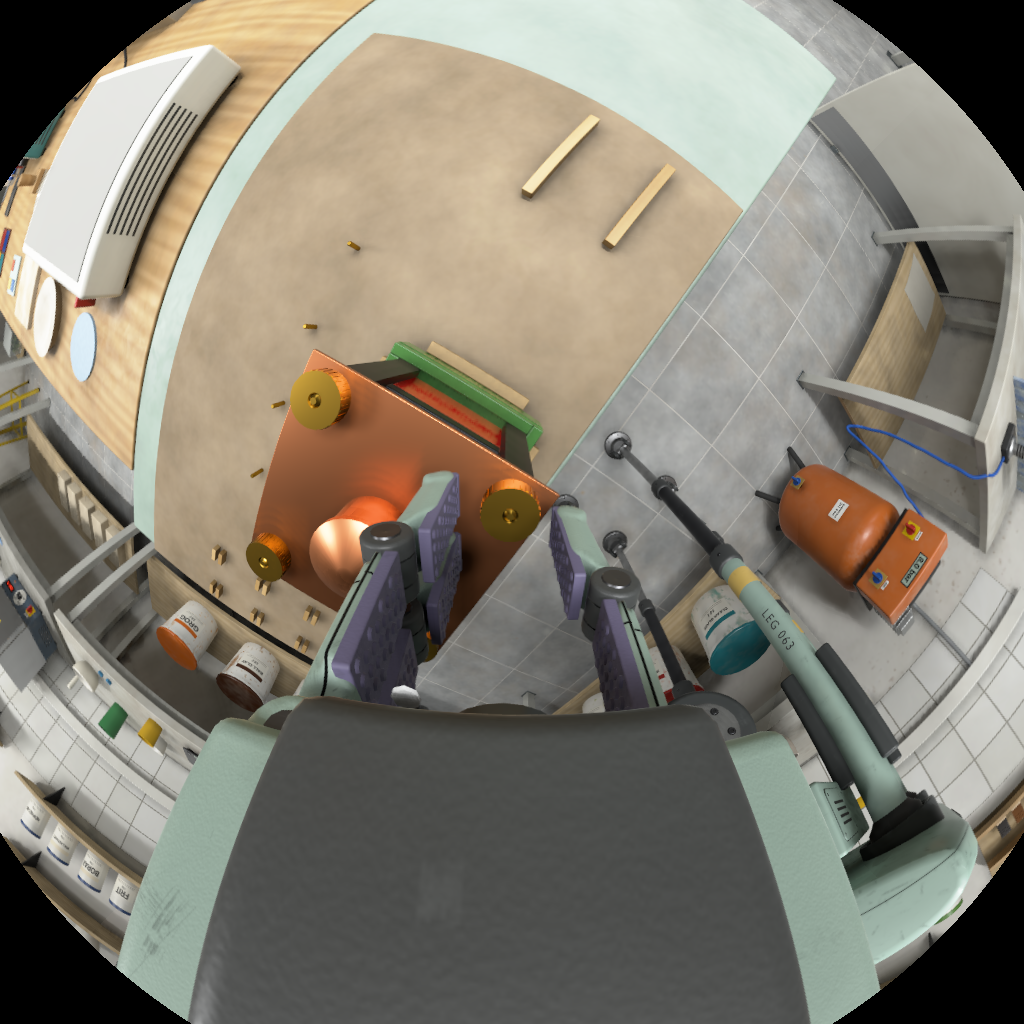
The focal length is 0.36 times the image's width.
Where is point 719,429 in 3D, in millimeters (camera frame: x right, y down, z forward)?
(764, -304, 1169)

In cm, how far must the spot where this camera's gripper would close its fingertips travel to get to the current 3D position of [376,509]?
6.1

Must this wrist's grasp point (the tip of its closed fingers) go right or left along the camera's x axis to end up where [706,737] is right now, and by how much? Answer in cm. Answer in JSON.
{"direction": "right", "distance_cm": 1.5}

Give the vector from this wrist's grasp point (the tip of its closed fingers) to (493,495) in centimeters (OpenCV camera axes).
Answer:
(-0.5, -2.0, 1.6)

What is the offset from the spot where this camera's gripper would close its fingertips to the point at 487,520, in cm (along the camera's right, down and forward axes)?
(-0.8, -0.9, 2.1)

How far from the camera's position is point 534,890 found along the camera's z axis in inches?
0.41

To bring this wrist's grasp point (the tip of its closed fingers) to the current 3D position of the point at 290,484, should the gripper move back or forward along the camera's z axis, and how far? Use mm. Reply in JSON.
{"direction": "forward", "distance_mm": 24}

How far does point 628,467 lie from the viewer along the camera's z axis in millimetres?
1235

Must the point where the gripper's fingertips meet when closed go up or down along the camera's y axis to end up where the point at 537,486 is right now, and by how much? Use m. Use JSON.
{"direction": "up", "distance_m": 0.024}

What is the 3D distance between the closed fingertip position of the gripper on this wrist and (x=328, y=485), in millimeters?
91

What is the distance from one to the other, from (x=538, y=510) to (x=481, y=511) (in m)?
0.024

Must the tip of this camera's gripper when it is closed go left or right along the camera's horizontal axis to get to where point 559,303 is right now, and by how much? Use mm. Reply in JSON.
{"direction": "right", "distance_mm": 42}

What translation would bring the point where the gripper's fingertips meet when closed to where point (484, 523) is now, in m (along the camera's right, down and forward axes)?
(-0.009, -0.008, 0.021)

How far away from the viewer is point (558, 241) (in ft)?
0.788

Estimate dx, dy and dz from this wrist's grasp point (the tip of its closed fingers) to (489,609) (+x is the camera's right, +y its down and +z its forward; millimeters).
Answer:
(-92, 398, 1363)

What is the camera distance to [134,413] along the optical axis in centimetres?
29.0

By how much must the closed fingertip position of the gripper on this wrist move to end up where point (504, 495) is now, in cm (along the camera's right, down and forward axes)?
(0.0, -2.0, 1.6)

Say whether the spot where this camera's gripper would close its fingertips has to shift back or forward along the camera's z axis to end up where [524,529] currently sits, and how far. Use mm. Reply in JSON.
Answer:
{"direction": "forward", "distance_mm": 23}

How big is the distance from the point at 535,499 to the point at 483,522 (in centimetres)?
2.4

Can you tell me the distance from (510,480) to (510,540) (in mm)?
26
